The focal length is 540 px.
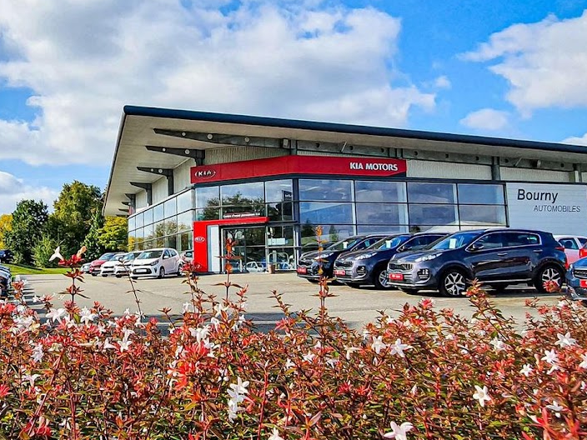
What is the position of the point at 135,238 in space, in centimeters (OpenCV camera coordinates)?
(-1552, 185, 5092)

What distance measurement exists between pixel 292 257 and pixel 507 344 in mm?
29320

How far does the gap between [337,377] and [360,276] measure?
15.2 m

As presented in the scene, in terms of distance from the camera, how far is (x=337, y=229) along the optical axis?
33.7 metres

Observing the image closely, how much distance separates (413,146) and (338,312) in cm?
2846

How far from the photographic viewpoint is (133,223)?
52.5 meters

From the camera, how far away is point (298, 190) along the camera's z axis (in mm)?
32913

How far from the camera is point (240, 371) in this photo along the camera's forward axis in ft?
7.80

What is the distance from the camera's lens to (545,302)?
13.4 m

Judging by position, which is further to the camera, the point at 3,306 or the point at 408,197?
the point at 408,197

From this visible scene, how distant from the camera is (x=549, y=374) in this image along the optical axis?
84.8 inches

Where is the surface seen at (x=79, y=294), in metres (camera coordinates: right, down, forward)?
(-1.08, 0.38, 2.59)

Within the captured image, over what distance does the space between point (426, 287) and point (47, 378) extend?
555 inches

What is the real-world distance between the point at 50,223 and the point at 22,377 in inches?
2733

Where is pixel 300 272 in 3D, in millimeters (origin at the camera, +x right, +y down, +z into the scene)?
(61, 2262, 24133)

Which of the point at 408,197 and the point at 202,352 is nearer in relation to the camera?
the point at 202,352

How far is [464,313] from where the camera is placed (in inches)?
432

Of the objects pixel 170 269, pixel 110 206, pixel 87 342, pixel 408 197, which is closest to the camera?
pixel 87 342

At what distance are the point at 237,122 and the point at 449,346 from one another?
92.0 feet

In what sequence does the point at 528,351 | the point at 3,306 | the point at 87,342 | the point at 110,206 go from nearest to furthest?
the point at 87,342 → the point at 3,306 → the point at 528,351 → the point at 110,206

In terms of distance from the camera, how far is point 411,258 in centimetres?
1545

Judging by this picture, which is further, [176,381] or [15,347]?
[15,347]

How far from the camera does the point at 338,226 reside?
3373cm
